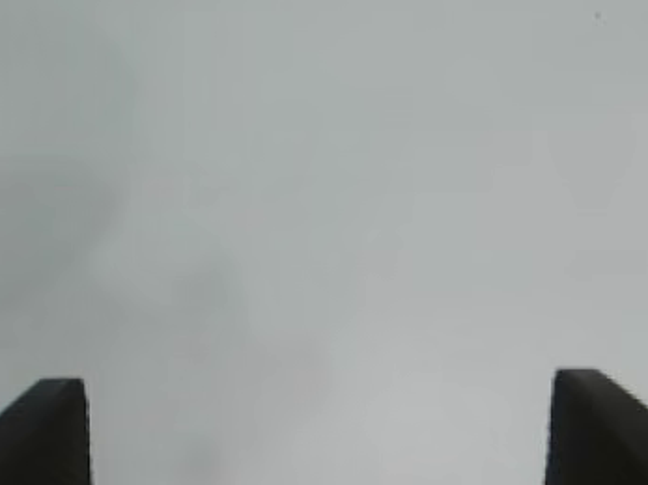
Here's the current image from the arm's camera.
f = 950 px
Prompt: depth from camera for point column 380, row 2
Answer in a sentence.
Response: I'd estimate 50.9 centimetres.

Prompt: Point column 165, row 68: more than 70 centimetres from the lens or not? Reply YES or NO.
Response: NO

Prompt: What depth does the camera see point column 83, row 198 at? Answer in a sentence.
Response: It's about 42.5 centimetres away.

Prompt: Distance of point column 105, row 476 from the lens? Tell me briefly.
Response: Approximately 34.3 centimetres.

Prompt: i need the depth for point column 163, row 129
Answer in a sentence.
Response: It's roughly 45.1 centimetres from the lens.

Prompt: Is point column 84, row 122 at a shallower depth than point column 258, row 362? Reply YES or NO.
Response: NO

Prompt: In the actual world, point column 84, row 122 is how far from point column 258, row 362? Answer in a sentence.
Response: They're about 16.0 centimetres apart.

